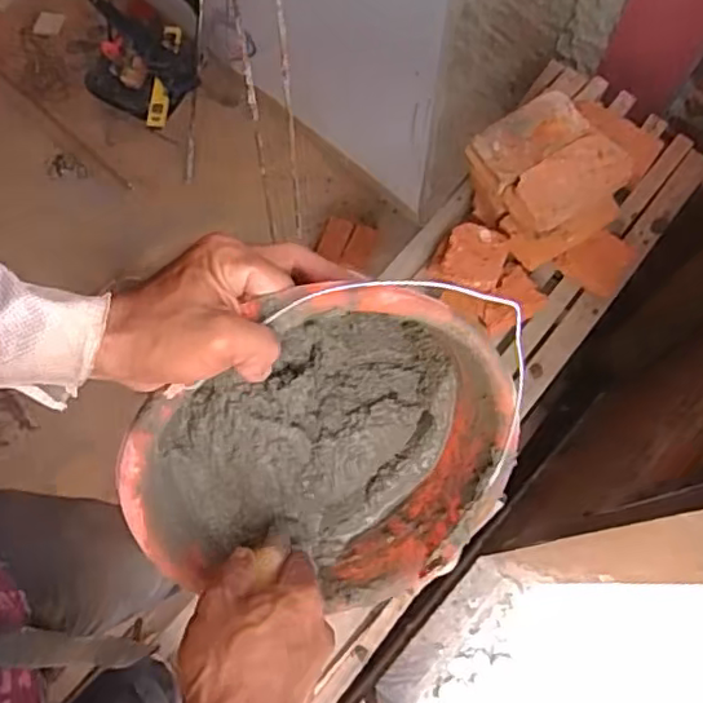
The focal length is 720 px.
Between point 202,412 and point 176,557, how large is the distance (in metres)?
0.098

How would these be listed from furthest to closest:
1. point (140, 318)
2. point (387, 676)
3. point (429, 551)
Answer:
point (387, 676) > point (429, 551) > point (140, 318)

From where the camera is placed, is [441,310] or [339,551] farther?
[339,551]

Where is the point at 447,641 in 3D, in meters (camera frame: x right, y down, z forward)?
(0.324, 0.977, 2.438)

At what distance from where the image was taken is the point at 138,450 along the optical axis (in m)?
0.432

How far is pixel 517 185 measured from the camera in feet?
4.178

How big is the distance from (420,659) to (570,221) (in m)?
1.707

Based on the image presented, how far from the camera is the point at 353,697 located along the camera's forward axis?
2.364 meters

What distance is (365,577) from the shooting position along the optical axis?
1.652ft

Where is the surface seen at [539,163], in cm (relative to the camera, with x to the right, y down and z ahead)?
(32.9, -32.9, 126.6)

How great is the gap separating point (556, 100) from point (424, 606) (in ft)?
5.803

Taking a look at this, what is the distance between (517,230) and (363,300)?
100.2 centimetres

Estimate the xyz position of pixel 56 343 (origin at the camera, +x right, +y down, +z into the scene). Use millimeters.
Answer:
(-146, -4, 357)

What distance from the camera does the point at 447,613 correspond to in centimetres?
244.8

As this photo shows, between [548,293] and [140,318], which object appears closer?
[140,318]

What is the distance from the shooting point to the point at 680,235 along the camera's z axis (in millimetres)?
2012

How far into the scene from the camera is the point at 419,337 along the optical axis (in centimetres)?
51.9

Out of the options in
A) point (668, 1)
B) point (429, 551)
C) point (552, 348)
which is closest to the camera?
point (429, 551)

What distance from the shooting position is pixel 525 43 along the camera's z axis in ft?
6.508

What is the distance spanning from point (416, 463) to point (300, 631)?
0.536 ft

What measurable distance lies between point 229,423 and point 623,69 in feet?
5.427

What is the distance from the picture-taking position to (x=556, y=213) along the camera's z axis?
1.295 meters

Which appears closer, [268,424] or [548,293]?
[268,424]
